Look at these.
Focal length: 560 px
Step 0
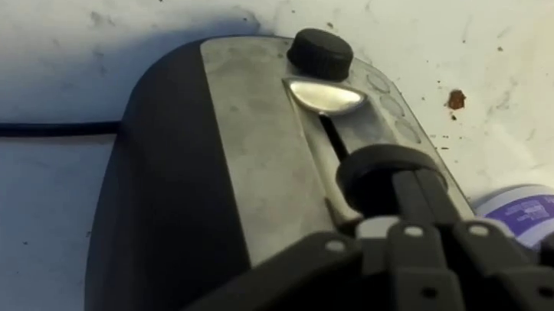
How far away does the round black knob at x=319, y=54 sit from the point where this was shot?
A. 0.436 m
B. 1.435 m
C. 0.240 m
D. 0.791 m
C

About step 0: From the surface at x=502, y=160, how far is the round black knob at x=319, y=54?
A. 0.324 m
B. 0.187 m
B

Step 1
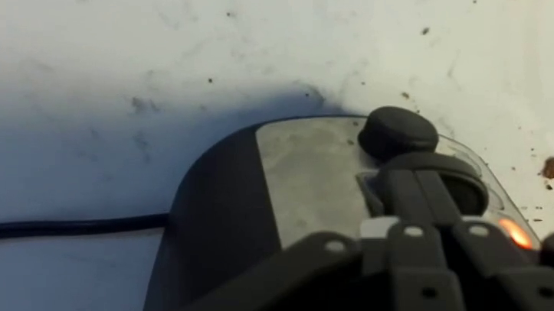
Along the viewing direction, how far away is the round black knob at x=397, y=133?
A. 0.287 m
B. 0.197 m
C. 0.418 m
B

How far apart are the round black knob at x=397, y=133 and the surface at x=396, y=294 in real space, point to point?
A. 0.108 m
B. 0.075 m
A

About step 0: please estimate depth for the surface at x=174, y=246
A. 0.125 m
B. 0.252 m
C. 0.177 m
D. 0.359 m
C

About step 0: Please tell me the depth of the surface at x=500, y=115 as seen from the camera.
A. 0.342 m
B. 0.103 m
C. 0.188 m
A

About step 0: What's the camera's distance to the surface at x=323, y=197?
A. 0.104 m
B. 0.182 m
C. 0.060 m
B

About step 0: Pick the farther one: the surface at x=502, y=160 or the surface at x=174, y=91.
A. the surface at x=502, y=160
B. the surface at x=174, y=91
A

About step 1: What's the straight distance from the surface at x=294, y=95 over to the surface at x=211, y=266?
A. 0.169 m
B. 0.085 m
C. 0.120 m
B

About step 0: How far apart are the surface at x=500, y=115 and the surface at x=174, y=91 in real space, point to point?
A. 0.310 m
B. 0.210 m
B

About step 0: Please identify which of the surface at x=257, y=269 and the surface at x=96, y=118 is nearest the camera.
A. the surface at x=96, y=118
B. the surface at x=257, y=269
B

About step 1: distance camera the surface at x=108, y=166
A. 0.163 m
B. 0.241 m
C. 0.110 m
B

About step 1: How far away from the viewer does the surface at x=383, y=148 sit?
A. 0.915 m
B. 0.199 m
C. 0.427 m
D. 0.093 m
B

